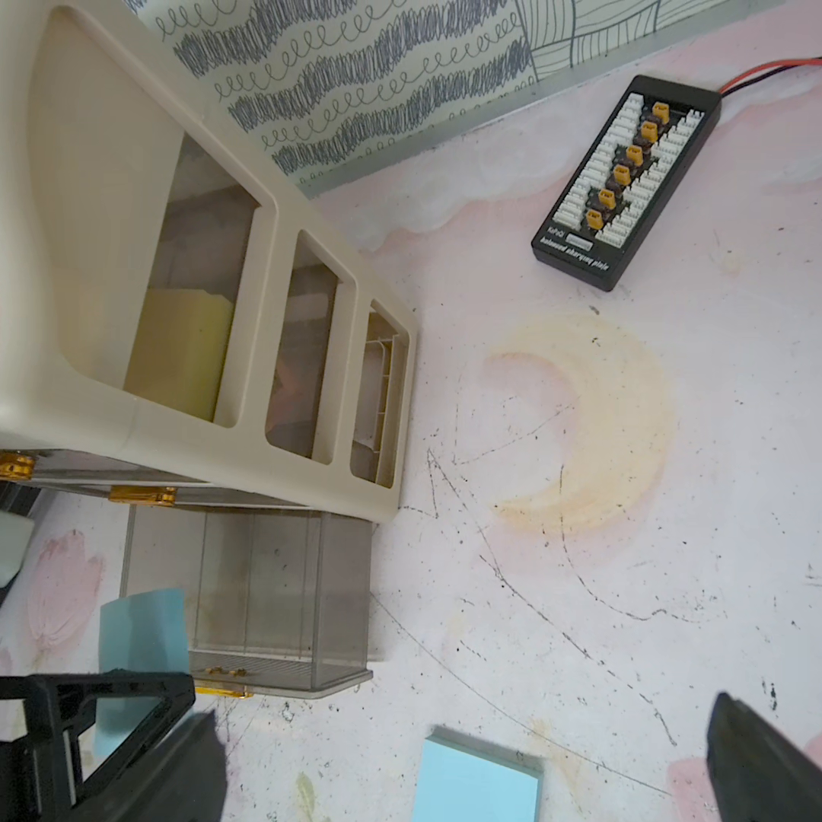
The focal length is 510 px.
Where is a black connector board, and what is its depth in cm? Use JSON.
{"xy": [664, 119], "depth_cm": 36.2}
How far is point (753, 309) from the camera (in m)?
0.325
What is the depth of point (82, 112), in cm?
18.2
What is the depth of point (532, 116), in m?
0.427
